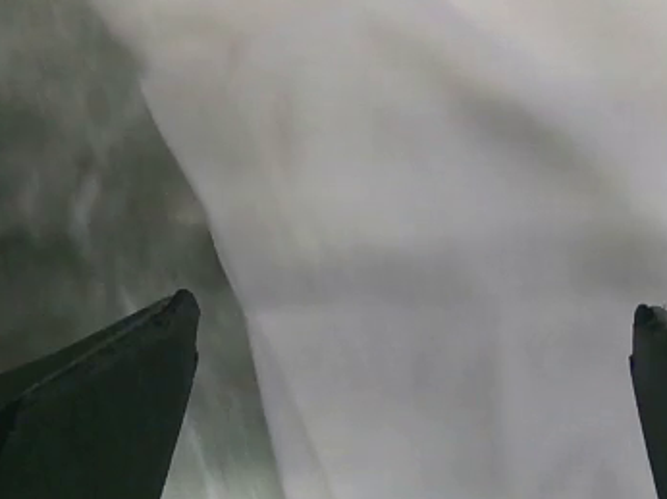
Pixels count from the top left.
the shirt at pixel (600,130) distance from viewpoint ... 232 mm
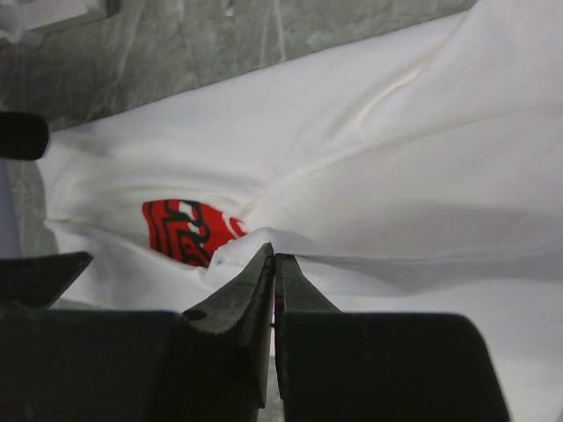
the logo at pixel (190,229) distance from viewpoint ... 355 mm
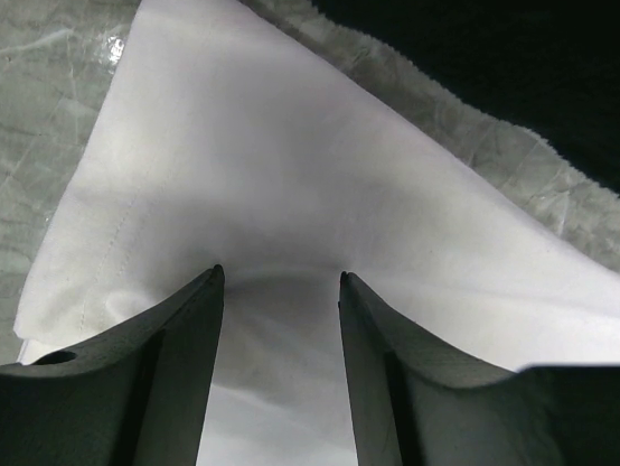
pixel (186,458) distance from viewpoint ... 105 mm
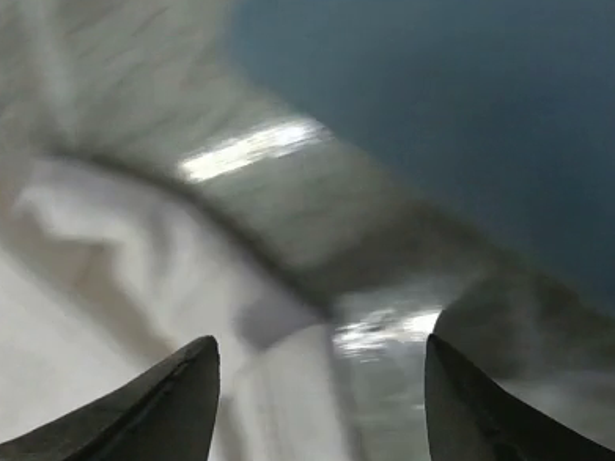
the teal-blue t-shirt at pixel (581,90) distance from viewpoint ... 112 mm
